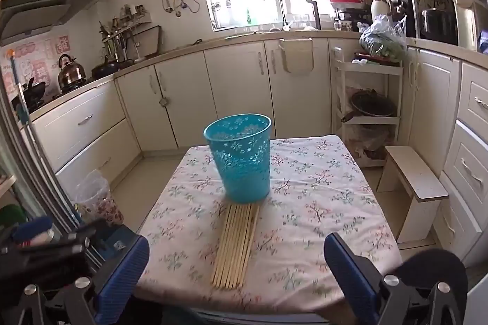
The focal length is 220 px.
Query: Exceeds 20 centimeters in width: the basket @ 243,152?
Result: No.
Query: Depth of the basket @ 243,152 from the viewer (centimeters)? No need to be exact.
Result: 38 centimeters.
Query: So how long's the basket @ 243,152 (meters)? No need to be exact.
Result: 0.19 meters.
